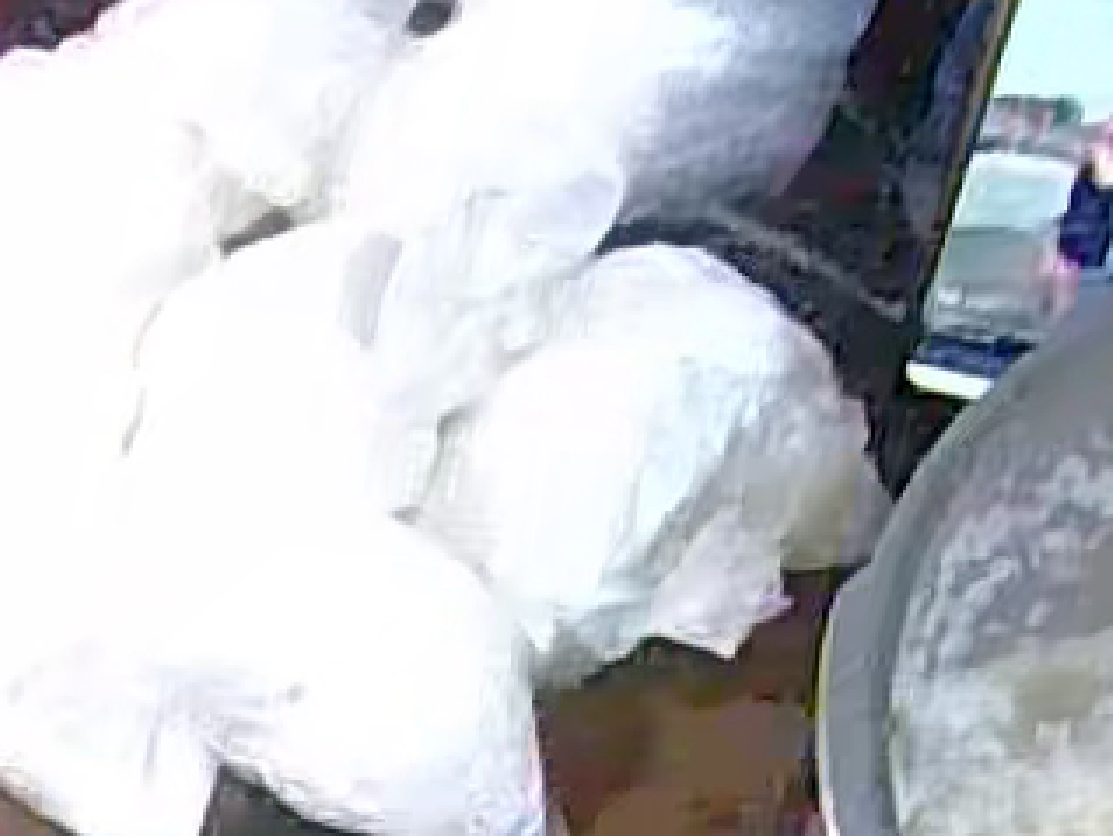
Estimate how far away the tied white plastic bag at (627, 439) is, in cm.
59.3
